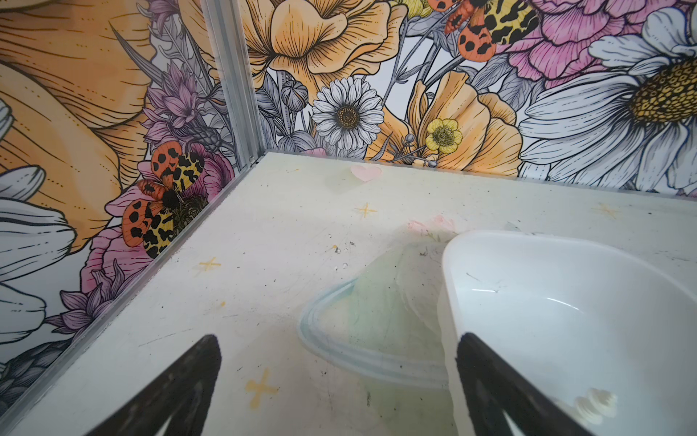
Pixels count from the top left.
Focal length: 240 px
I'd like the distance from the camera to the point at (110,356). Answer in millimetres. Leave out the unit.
196

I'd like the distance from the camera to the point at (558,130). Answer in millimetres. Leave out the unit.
376

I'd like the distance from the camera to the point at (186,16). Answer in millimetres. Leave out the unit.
328

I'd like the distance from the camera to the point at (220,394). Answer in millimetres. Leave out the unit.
177

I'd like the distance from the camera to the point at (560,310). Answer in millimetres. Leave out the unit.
219

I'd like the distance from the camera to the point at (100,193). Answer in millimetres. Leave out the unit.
257

